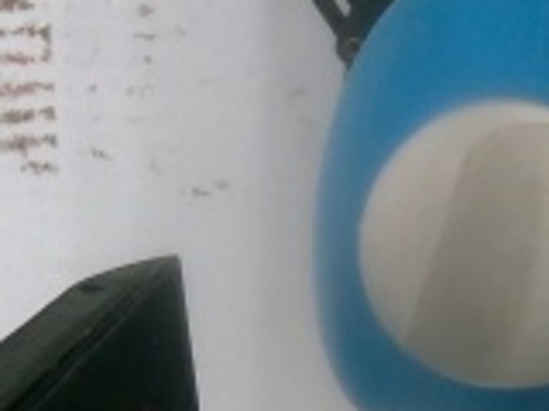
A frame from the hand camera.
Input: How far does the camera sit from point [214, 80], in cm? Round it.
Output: 31
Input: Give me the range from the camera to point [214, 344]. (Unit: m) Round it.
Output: 0.34
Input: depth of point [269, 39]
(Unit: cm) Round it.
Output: 31
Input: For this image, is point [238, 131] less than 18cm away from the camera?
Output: No
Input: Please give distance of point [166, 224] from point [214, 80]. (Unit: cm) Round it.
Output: 6
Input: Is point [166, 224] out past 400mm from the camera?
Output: No
